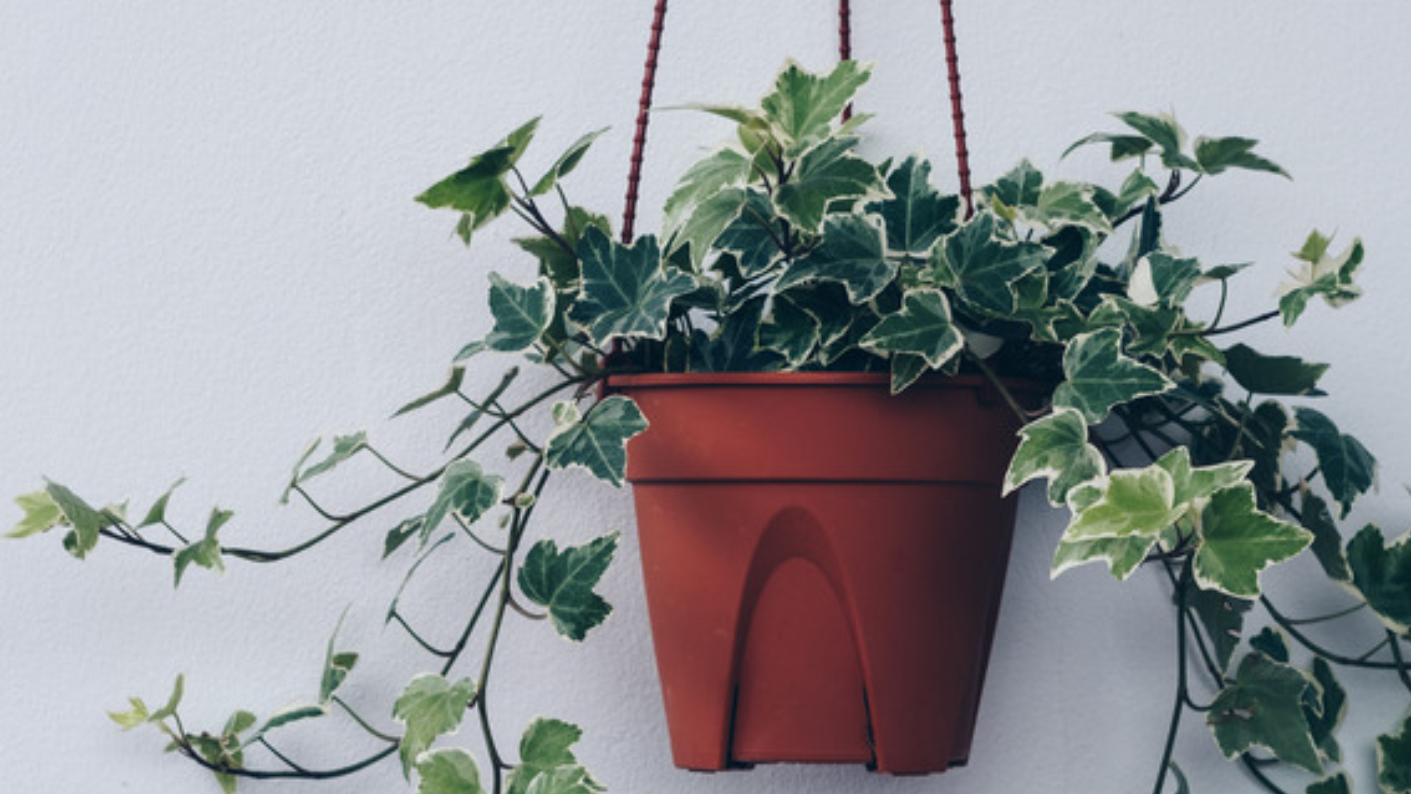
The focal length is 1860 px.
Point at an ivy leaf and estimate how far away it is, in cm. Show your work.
Pixel: (1267, 713)
Opposite edges: (1230, 680), (1322, 765)
Apparent size = sqrt((1322 - 1230)**2 + (765 - 680)**2) = 125 px
Actual size ~ 5.0 cm
Depth = focal length * actual size / apparent size = 1860 * 5.0 / 125 = 74.4 cm
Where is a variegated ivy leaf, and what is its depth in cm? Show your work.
Pixel: (625, 287)
Opposite edges: (578, 247), (665, 322)
Apparent size = sqrt((665 - 578)**2 + (322 - 247)**2) = 115 px
Actual size ~ 4.3 cm
Depth = focal length * actual size / apparent size = 1860 * 4.3 / 115 = 69.5 cm
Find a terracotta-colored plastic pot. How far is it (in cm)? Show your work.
Pixel: (822, 563)
Opposite edges: (792, 374), (852, 757)
Apparent size = sqrt((852 - 792)**2 + (757 - 374)**2) = 388 px
Actual size ~ 14.6 cm
Depth = focal length * actual size / apparent size = 1860 * 14.6 / 388 = 70.0 cm
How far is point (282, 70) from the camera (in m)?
0.81
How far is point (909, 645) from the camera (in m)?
0.70
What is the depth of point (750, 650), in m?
0.71
